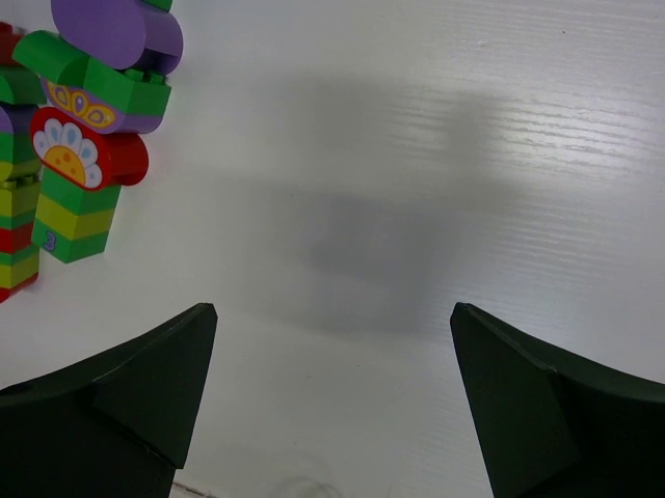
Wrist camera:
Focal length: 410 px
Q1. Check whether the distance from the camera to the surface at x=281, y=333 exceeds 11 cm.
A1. yes

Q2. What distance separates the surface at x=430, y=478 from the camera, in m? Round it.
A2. about 0.27 m

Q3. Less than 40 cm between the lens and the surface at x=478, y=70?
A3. yes

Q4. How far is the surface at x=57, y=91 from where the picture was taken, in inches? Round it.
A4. about 9 in

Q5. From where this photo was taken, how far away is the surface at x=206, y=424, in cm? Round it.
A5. about 32 cm

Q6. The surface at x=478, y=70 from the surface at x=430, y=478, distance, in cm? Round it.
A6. about 25 cm

